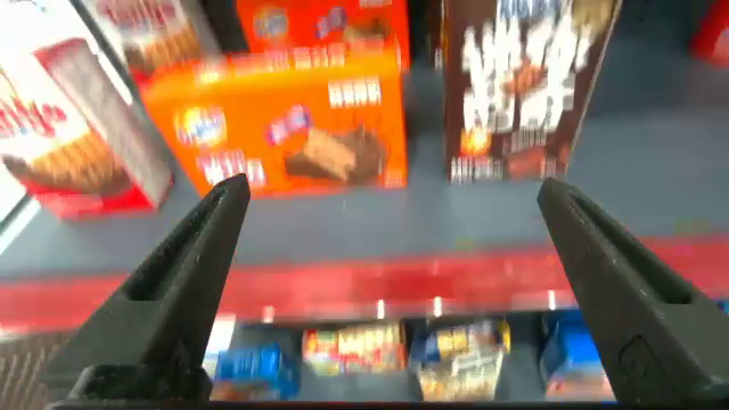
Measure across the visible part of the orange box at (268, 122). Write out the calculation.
True size ≈ 16.8 cm
Edges: (159, 129), (403, 115)
Size in the image = √((403 - 159)² + (129 - 115)²) = 244 px
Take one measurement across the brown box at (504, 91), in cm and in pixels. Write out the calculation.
True size ≈ 9.1 cm
Edges: (445, 91), (591, 91)
Size in the image = 591 - 445 = 146 px
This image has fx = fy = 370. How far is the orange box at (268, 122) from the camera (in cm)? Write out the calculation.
Distance from the camera = focal length · true size / size in the image = 370 · 16.8 / 244 = 25.5 cm
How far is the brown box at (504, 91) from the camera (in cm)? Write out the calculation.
Distance from the camera = focal length · true size / size in the image = 370 · 9.1 / 146 = 23.1 cm
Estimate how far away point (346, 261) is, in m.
0.253
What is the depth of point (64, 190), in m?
0.293
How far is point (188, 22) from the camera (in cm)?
38.5
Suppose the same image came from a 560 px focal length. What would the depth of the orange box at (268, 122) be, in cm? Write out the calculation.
Distance from the camera = focal length · true size / size in the image = 560 · 16.8 / 244 = 38.6 cm
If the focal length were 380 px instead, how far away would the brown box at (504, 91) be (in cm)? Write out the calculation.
Distance from the camera = focal length · true size / size in the image = 380 · 9.1 / 146 = 23.7 cm
